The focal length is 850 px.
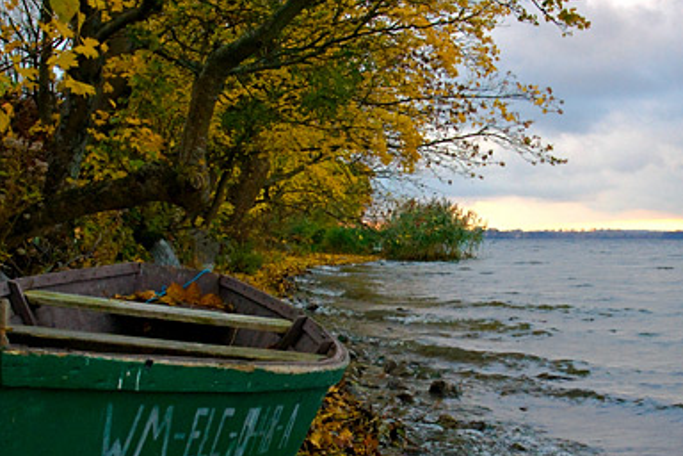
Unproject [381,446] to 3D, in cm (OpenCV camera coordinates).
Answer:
(36, 194, 746)

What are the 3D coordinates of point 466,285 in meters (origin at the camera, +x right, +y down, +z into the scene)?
(4.38, 2.01, 29.17)

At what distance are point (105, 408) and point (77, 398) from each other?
14 centimetres

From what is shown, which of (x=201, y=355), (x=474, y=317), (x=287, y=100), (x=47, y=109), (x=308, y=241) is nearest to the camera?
(x=201, y=355)

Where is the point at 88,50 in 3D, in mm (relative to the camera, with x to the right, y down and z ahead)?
(-1444, -1012, 5207)

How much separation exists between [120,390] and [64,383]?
23 centimetres

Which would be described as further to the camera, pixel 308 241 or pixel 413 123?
pixel 308 241

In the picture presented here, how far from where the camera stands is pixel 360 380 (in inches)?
414

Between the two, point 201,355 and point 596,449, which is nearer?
point 201,355

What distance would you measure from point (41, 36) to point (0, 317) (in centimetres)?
537

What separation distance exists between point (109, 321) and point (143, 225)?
24.3 ft

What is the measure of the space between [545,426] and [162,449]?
588 centimetres

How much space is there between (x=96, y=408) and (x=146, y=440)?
33cm

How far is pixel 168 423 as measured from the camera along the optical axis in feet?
11.2

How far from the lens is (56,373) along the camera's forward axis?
2937 millimetres

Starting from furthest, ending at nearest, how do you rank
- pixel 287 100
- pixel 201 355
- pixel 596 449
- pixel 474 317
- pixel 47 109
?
pixel 474 317 → pixel 287 100 → pixel 47 109 → pixel 596 449 → pixel 201 355

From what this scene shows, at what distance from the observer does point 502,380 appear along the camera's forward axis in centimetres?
1111

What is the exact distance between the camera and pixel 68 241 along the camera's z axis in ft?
33.1

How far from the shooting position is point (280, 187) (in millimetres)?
20293

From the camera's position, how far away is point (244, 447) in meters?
4.06

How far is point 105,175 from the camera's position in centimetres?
1100

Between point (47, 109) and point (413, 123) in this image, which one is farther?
point (413, 123)

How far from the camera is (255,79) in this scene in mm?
11699
